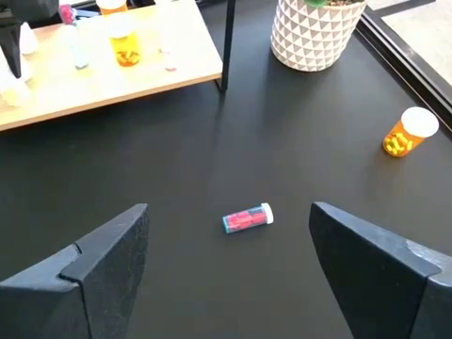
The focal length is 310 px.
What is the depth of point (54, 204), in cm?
42.6
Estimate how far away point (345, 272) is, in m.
0.085
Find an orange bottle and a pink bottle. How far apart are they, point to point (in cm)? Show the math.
Orange bottle: pixel (407, 130), depth ≈ 41.0 cm
Pink bottle: pixel (247, 217), depth ≈ 39.7 cm
Offset across the image ≈ 24.7 cm
Depth offset = 41.0 - 39.7 = 1.3 cm
Straight-line distance = √(offset across the image² + depth offset²) = √(24.7² + 1.3²) = 24.7 cm
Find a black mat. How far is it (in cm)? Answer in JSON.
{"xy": [192, 160], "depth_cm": 45.7}
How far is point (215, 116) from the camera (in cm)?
49.6
